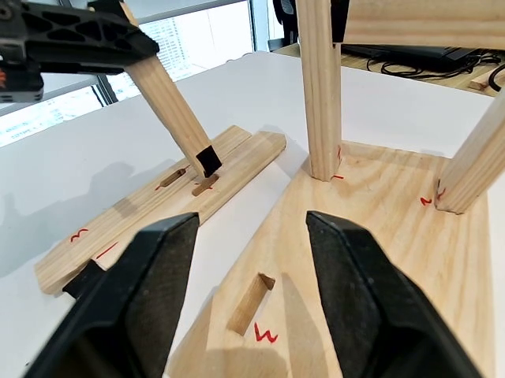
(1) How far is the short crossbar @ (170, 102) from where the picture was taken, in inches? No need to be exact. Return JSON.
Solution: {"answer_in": 7}
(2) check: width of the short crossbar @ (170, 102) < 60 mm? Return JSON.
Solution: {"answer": true}
